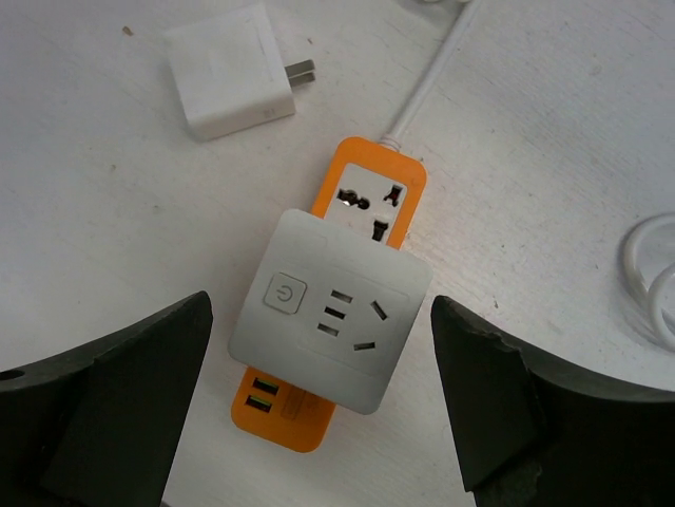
Now find how far pixel (x=150, y=297) is from the pale grey panel at (x=332, y=322). [centimetres] Spell it out.
Fourteen centimetres
Depth to the pale grey panel at (x=332, y=322), please. [centimetres] Spell it out.
Fifteen centimetres
how about the tabletop at (x=107, y=232), is it farther than 14 centimetres from the camera
Answer yes or no.
Yes
From this vantage point, how far off is pixel (x=150, y=297)? [centimetres] Spell it out.
Twenty-four centimetres
